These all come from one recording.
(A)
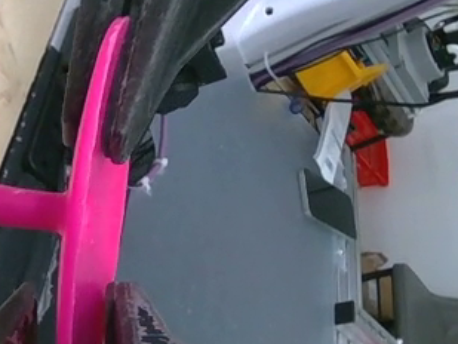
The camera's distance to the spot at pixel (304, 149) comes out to 932 millimeters.
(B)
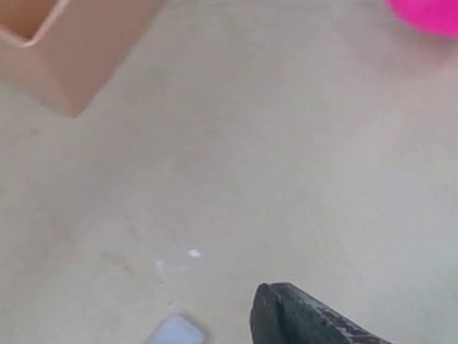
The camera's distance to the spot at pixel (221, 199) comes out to 386 millimeters.
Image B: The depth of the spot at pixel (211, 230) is 379 millimeters.
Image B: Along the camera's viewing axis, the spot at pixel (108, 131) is 408 millimeters out.
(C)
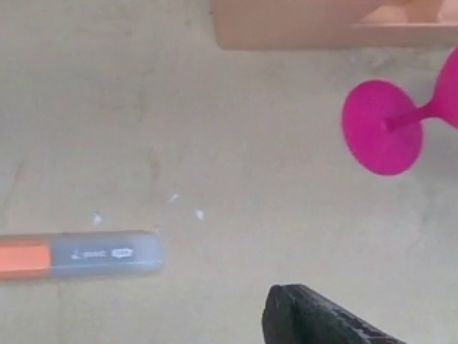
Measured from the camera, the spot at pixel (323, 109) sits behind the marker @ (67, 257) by 122 millimeters.
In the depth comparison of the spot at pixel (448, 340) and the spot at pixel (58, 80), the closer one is the spot at pixel (58, 80).
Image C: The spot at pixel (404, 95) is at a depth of 531 millimeters.
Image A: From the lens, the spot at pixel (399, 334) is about 2288 millimeters away.
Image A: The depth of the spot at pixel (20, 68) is 505 millimeters.
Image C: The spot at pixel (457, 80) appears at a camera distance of 406 millimeters.
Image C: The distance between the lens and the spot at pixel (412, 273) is 505 millimeters.
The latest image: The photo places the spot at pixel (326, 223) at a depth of 479 millimeters.
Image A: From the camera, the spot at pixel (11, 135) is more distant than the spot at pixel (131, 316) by 359 millimeters.
